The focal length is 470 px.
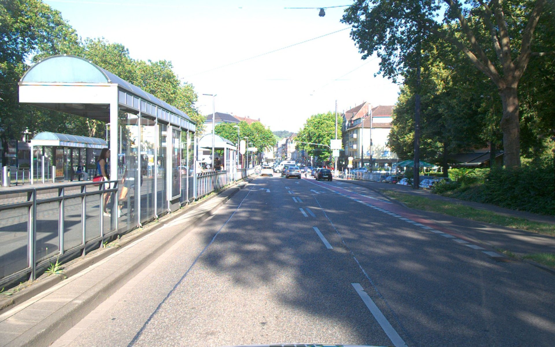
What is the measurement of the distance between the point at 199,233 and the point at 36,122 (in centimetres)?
4475

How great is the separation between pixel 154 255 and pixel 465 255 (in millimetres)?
5480

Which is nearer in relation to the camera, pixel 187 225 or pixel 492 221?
pixel 187 225

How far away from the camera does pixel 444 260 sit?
7.98 meters

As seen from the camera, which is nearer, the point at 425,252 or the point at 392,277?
the point at 392,277

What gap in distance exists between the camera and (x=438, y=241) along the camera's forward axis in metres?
10.0

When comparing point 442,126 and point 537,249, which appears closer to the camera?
point 537,249

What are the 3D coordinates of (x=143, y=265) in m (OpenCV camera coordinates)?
(-2.02, 1.32, 6.81)

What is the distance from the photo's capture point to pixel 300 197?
22.6 metres

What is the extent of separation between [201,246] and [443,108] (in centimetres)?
4004

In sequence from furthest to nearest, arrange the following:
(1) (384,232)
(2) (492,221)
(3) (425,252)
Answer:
1. (2) (492,221)
2. (1) (384,232)
3. (3) (425,252)

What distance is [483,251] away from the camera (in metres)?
8.80

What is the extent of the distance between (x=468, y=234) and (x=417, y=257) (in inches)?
153

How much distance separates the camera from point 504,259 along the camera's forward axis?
8.24 metres

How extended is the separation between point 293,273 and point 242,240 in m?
3.04

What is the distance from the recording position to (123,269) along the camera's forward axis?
619 cm

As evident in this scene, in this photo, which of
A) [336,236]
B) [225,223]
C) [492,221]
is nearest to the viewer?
[336,236]

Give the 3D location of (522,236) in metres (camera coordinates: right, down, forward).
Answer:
(5.48, 1.43, 10.63)

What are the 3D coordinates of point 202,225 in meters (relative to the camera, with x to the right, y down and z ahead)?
(-2.07, 1.35, 12.15)

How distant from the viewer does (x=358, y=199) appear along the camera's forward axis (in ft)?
73.5

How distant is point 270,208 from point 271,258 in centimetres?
926

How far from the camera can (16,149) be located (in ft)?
159

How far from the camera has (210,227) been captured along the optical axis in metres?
11.7
